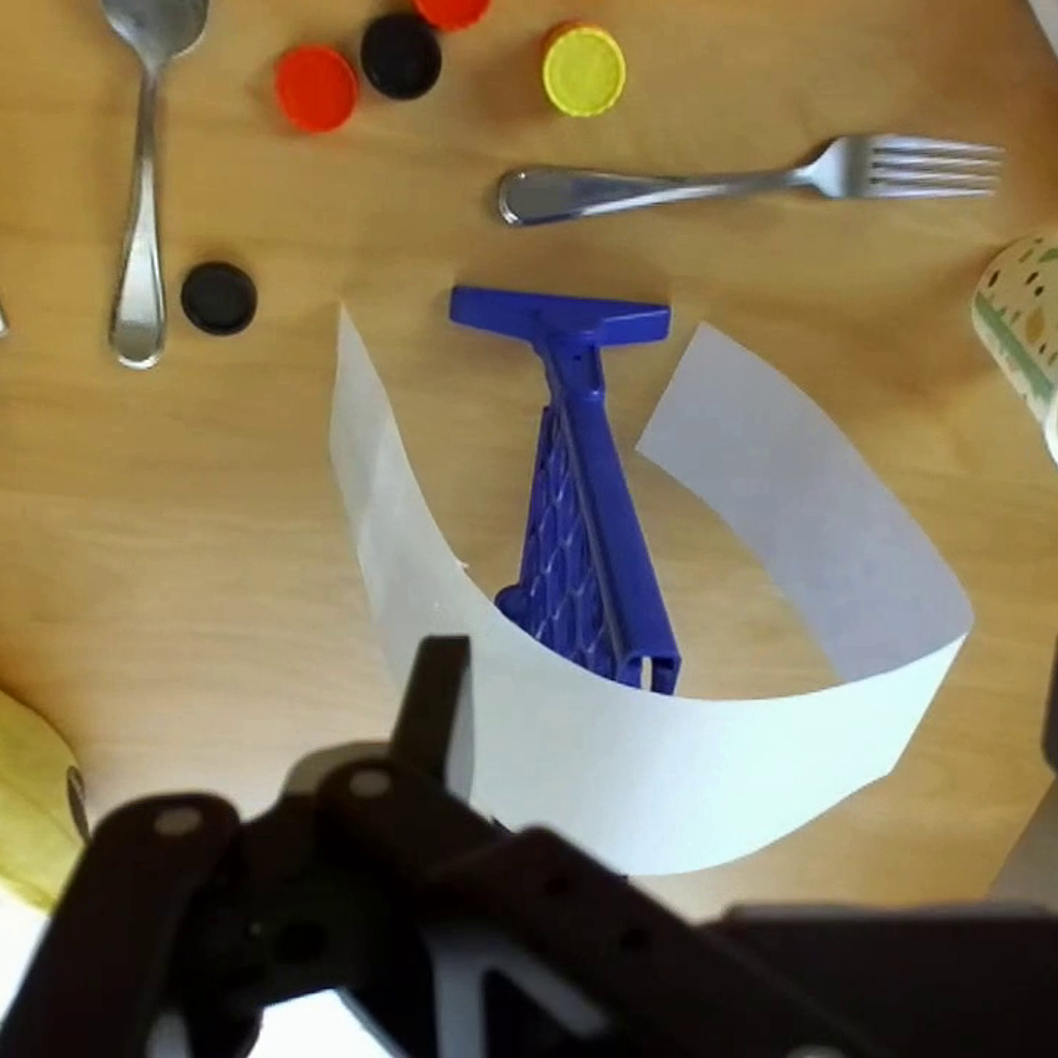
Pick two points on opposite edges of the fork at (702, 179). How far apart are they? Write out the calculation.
Physical span ~ 21.6 cm
Opposite edges: (499, 193), (999, 159)
Span in pixels = sqrt((999 - 499)**2 + (193 - 159)**2) = 501 px
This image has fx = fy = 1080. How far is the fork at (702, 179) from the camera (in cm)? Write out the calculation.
Depth = focal length * physical span / span in pixels = 1080 * 21.6 / 501 = 46.6 cm
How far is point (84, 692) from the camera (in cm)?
58.7
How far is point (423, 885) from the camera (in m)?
0.096
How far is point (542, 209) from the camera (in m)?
0.455
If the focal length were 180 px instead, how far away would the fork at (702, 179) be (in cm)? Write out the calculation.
Depth = focal length * physical span / span in pixels = 180 * 21.6 / 501 = 7.8 cm
